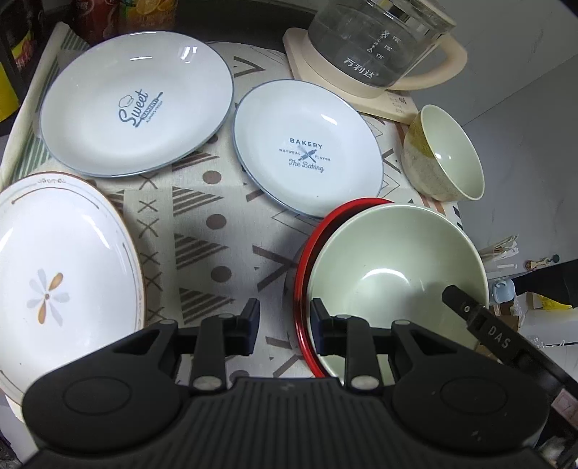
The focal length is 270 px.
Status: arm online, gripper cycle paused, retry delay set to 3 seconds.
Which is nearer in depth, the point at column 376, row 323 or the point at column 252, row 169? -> the point at column 376, row 323
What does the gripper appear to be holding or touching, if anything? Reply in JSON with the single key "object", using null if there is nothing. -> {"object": "pale green bowl"}
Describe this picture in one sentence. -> A black robotic gripper reaches over a patterned surface with white plates, a pale green bowl, a red dish, a small cup and a glass jug with a cream handle.
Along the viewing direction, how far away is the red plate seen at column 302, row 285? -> 16.9cm
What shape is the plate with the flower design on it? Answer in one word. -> Round
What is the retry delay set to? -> 3 seconds
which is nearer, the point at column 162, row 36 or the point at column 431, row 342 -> the point at column 431, row 342
